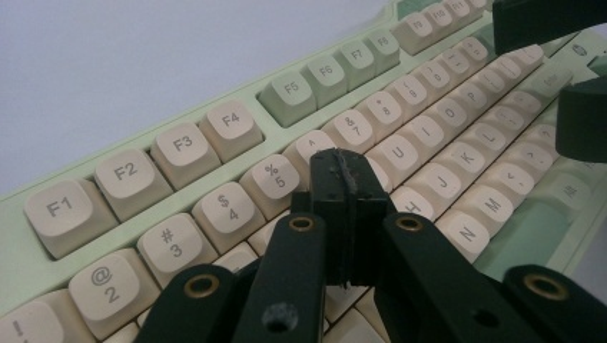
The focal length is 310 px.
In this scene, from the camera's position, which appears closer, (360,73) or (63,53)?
(360,73)

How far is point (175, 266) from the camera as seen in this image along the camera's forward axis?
0.284 feet

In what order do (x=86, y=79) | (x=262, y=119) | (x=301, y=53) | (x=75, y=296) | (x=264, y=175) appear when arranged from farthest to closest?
(x=301, y=53) > (x=86, y=79) > (x=262, y=119) > (x=264, y=175) > (x=75, y=296)

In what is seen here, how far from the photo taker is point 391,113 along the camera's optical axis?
0.13 meters

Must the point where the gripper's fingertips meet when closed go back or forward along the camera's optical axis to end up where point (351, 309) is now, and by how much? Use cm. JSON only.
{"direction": "back", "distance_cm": 1.8}

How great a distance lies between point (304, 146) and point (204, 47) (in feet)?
0.37

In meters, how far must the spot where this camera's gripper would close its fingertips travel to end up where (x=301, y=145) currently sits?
0.02

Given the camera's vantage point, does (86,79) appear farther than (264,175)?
Yes

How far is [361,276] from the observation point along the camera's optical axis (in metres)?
0.08

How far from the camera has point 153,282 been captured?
0.09 metres

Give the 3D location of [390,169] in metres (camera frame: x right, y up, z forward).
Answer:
(0.033, 0.001, 0.118)

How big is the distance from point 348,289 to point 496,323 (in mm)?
54

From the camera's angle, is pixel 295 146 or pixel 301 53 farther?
pixel 301 53

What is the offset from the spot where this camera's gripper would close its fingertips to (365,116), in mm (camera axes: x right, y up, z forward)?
(16, 25, 16)

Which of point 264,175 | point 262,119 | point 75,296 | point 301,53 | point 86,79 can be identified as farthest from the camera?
point 301,53

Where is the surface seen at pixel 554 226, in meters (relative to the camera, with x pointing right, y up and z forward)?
(0.097, -0.021, 0.120)

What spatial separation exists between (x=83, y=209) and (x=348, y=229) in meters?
0.07

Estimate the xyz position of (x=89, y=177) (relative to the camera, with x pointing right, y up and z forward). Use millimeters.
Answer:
(-68, -2, 98)

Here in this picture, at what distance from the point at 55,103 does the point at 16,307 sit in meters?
0.11

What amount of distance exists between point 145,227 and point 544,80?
201 millimetres

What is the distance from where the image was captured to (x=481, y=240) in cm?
10.9

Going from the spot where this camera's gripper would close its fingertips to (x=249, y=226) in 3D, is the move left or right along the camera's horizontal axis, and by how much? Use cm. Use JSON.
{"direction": "left", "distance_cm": 2.7}

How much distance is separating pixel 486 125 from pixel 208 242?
0.13 m

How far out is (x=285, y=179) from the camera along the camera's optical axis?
0.10 m

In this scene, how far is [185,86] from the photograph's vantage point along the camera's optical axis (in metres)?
0.17

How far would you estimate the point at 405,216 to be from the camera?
0.07 meters

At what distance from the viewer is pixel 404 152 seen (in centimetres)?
12.3
